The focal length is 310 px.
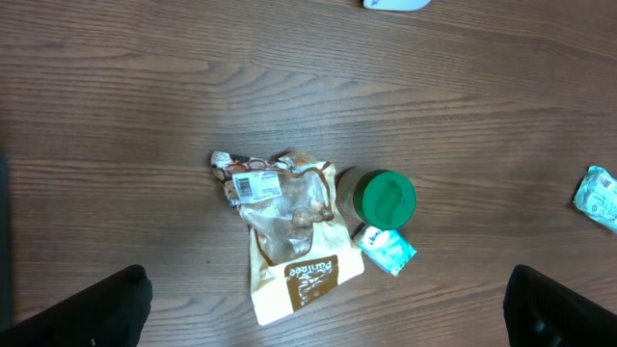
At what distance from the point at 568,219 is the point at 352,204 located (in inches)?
16.02

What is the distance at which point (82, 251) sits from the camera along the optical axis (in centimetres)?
34.9

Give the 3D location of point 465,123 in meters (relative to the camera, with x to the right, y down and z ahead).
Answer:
(0.226, -0.074, 0.455)

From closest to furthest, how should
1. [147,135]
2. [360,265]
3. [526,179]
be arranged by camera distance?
[147,135], [360,265], [526,179]

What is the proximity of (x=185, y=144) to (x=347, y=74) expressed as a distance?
0.718 feet

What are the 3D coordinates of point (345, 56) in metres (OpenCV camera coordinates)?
(0.046, -0.152, 0.402)

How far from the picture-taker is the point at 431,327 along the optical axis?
18.55 inches

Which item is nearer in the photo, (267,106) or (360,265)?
(267,106)

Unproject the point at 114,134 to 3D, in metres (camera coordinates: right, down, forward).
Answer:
(-0.218, -0.044, 0.346)

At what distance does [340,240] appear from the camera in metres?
0.392

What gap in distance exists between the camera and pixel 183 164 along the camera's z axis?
366mm

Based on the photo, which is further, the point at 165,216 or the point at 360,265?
the point at 360,265

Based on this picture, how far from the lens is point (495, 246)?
487mm

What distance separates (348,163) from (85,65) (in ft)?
1.054

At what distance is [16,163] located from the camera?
32.6 centimetres

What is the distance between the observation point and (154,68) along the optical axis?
35.0 cm

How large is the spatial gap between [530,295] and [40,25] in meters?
0.453

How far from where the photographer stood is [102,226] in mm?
351

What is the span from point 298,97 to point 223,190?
147 mm

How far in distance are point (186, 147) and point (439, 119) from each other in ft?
1.116

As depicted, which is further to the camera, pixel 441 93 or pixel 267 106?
pixel 441 93

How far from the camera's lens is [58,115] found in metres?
0.331

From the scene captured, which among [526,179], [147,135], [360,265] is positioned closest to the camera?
[147,135]
